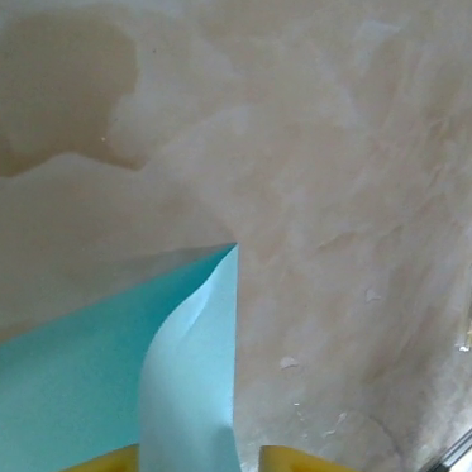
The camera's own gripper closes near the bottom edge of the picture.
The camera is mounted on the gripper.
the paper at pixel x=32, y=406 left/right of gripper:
left
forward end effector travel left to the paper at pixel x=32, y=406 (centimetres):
1.6
